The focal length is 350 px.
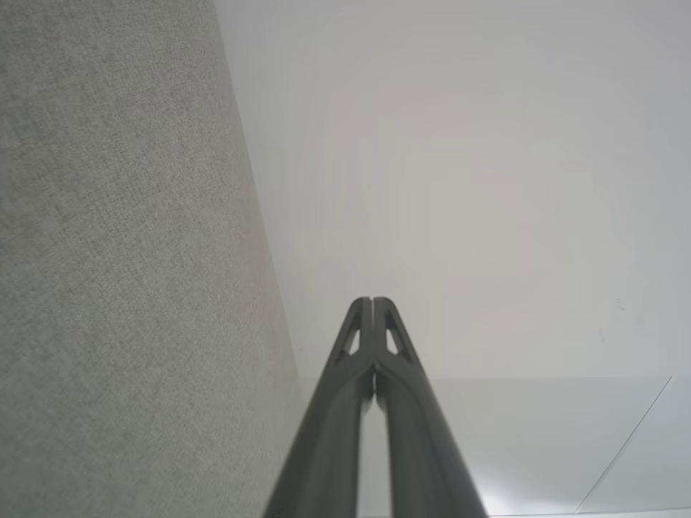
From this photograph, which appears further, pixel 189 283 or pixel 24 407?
pixel 189 283

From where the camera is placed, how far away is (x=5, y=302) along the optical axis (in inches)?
5.30

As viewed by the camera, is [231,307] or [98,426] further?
[231,307]

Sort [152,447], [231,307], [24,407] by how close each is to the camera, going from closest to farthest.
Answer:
[24,407] < [152,447] < [231,307]

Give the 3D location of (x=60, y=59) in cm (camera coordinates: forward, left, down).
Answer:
(15.2, 12.0, -8.5)

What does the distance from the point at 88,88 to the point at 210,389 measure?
199 mm

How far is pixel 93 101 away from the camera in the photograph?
17.0cm

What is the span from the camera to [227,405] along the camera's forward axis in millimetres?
288

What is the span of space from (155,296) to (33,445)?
3.37 inches

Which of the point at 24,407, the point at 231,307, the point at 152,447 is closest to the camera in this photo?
the point at 24,407

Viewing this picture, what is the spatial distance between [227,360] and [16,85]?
21.5cm

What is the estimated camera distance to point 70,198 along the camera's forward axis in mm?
160

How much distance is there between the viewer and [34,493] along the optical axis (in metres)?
0.144

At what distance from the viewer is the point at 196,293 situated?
0.818 feet

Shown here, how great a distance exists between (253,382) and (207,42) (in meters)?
0.292

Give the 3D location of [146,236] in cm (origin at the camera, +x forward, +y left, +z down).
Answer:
(20.5, 10.9, -1.3)

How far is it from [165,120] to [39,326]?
13.4cm

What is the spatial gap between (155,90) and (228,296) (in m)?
0.154

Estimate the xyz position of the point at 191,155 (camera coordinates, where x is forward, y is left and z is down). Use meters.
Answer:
(0.248, 0.104, -0.071)

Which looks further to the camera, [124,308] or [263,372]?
[263,372]

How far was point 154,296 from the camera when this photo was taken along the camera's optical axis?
0.210 metres

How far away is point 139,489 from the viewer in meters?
0.197

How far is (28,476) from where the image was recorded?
14.2 centimetres
